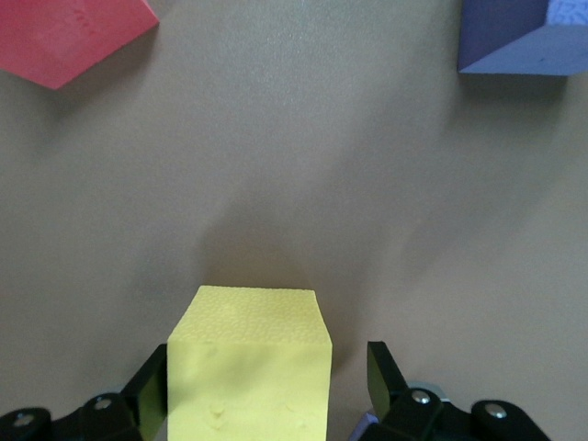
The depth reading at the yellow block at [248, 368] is 13 centimeters.
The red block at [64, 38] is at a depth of 14 centimeters.
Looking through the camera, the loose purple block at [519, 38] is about 13 centimeters away.
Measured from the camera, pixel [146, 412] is 12 centimeters away.
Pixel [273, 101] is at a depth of 17 centimeters.
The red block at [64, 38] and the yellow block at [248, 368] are 15 centimeters apart.
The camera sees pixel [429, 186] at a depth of 18 centimeters.
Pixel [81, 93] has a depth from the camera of 17 centimeters.
